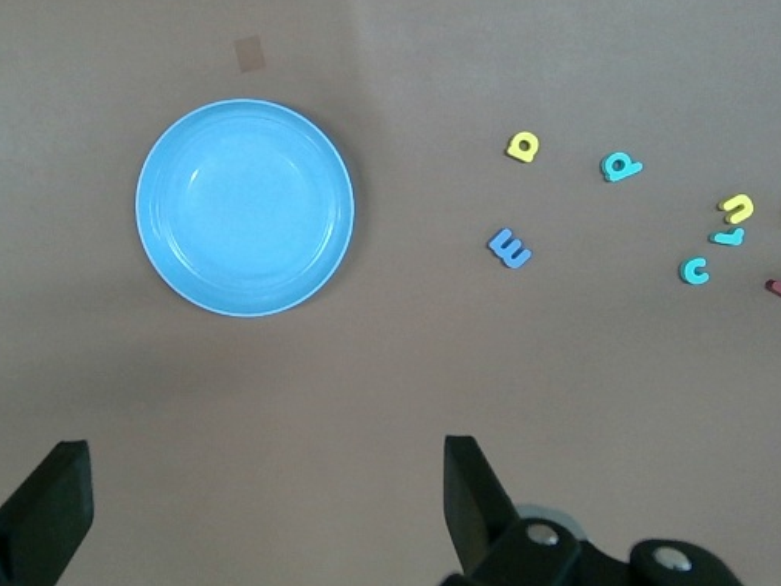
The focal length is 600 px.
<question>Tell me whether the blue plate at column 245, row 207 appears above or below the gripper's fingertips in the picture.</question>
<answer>above</answer>
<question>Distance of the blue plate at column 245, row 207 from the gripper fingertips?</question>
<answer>40.6cm</answer>
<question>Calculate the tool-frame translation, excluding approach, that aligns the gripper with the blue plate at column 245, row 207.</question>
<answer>4.9cm to the left, 4.3cm up</answer>
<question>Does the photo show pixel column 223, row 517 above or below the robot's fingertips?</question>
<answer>below</answer>
